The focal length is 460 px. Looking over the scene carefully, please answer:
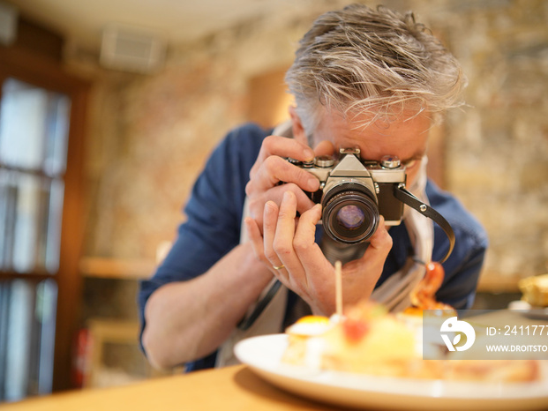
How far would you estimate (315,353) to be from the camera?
0.32 meters

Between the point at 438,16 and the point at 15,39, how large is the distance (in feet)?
7.24

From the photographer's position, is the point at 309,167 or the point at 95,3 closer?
the point at 309,167

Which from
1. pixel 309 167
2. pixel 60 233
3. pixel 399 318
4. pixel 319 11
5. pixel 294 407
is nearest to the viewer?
pixel 294 407

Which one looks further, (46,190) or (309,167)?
(46,190)

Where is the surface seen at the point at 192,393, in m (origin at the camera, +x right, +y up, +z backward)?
(-0.05, -0.12, -0.29)

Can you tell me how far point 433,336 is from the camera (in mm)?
360

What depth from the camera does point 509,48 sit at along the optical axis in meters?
1.81

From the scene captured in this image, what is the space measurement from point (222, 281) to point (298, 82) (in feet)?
0.91

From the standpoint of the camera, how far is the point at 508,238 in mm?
1743

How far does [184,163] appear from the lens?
109 inches

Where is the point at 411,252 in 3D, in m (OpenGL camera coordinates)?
(0.19, -0.07, -0.64)

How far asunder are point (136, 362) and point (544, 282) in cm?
241

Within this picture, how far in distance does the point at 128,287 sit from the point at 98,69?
4.73 ft

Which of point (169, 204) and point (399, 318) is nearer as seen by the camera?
point (399, 318)

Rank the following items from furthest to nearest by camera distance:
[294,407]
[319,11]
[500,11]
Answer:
[319,11]
[500,11]
[294,407]

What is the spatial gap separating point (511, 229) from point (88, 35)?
2.61 metres

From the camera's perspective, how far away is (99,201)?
310cm

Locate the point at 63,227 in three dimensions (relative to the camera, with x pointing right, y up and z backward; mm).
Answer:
(-1212, -130, -2707)

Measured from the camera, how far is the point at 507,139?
1.76 metres

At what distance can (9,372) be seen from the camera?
93.7 inches

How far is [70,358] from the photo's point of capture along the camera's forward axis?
263cm

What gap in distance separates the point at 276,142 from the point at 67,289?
99.0 inches
